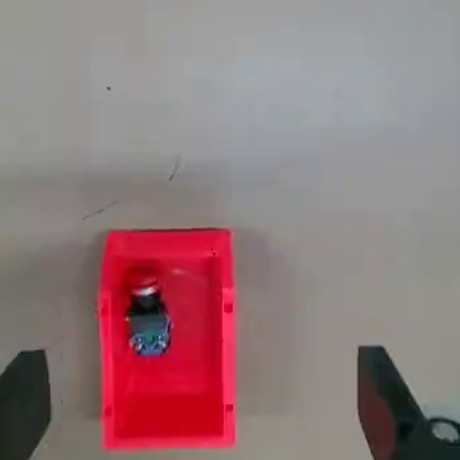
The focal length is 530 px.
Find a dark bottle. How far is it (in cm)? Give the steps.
Position in the image: (145, 311)
Edges: (149, 273), (149, 354)
Size in the image = 354 - 273 = 81 px
Real size ≈ 7.4 cm
Distance = focal length · real size / size in the image = 530 · 7.4 / 81 = 48.4 cm
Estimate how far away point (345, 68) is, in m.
0.50
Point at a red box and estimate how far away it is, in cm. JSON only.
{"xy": [167, 335], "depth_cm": 48.7}
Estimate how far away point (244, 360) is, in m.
0.53
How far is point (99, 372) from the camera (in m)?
0.52
